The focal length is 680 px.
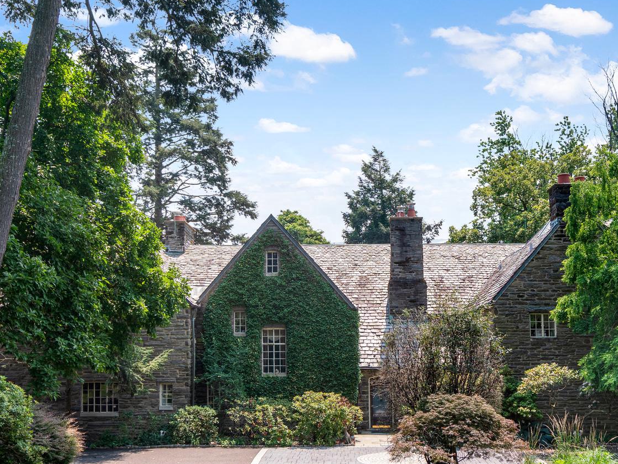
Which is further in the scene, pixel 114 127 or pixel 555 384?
pixel 555 384

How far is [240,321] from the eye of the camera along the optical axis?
24.4m

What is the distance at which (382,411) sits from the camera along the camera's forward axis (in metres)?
24.0

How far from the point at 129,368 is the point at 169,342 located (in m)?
1.80

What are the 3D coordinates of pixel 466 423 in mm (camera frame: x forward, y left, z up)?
(12971, -3086, -3746)

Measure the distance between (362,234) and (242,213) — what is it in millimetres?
12296

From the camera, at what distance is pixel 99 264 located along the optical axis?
52.0 ft

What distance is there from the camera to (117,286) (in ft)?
59.2

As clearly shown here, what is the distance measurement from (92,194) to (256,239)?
824cm

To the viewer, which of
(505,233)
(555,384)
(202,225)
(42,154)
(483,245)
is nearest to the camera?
(42,154)

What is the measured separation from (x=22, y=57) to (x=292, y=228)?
1459 inches

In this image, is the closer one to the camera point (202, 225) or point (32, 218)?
point (32, 218)

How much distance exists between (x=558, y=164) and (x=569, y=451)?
28.8 metres

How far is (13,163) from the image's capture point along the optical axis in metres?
11.8

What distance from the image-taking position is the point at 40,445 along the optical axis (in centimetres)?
1073

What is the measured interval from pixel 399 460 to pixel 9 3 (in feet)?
40.0

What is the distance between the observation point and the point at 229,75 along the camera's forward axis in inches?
548

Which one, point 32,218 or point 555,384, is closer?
point 32,218

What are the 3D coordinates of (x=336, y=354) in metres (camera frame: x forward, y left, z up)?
(23.73, -1.02, -4.27)

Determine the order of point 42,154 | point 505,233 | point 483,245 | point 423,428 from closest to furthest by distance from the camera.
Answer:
point 423,428
point 42,154
point 483,245
point 505,233

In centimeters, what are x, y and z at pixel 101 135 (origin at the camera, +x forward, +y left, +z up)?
(1698, 488, 230)

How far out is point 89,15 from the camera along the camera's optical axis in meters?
14.7

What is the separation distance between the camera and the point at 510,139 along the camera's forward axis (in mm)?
43528
